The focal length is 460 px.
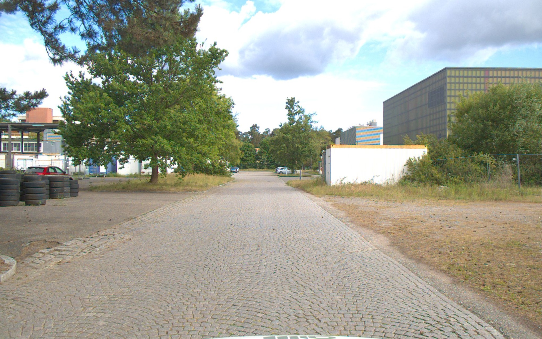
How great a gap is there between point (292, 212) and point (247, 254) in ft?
24.2

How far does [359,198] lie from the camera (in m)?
21.4

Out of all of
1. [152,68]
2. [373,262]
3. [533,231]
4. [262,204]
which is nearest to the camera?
[373,262]

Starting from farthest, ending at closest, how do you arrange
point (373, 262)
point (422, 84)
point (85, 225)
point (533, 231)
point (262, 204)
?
point (422, 84)
point (262, 204)
point (85, 225)
point (533, 231)
point (373, 262)

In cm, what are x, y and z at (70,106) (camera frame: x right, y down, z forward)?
(-1155, -324, 2565)

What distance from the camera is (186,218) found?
1383cm

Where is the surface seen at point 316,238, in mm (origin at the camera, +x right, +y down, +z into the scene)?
(875, 1477, 9795)

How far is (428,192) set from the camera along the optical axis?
80.0 ft

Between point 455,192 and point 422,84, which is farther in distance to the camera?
point 422,84

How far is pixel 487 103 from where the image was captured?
2957 cm

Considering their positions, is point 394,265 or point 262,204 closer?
point 394,265

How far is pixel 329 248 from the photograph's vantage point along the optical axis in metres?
8.68

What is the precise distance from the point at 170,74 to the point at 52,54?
23110 millimetres

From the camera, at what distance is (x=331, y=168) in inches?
1127

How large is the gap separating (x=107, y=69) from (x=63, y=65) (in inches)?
731

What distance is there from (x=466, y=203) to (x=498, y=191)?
341 centimetres

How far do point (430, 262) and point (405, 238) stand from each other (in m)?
2.47

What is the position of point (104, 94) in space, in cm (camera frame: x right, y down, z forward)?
(-1013, -409, 2700)

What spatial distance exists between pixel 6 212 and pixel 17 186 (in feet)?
6.74

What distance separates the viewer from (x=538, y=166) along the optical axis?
27.8 m

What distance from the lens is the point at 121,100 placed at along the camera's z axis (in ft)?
91.9

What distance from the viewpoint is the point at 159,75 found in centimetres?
2761

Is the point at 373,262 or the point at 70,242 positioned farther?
the point at 70,242
